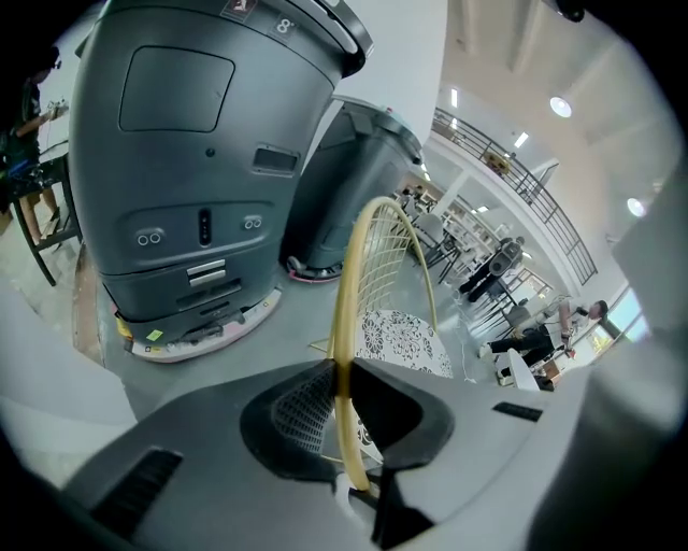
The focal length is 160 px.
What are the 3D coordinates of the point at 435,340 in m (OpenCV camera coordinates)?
(0.312, 0.217, 0.488)

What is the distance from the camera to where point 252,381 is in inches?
2.55

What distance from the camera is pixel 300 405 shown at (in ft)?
0.219

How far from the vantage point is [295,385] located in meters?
0.065

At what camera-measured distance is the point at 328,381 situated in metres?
0.090

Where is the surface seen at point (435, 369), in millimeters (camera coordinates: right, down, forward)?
(282, 285, 420)

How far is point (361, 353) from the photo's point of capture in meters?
0.349

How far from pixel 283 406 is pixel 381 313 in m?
0.431

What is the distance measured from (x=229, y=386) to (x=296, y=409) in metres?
0.033

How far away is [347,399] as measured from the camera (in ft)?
0.317

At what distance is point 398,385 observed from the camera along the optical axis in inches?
2.56

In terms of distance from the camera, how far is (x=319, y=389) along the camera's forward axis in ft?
0.268

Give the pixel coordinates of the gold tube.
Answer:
(355, 280)
